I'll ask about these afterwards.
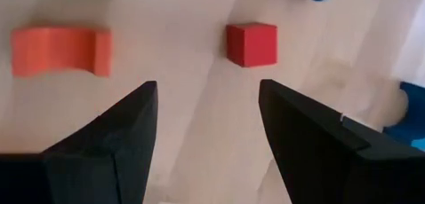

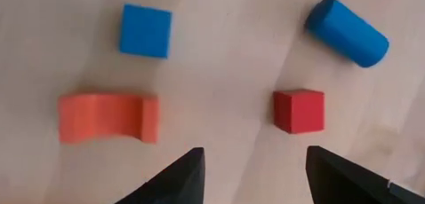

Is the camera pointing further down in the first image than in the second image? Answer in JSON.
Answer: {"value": "yes"}
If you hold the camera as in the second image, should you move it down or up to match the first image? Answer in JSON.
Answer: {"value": "down"}
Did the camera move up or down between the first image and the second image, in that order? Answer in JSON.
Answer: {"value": "up"}
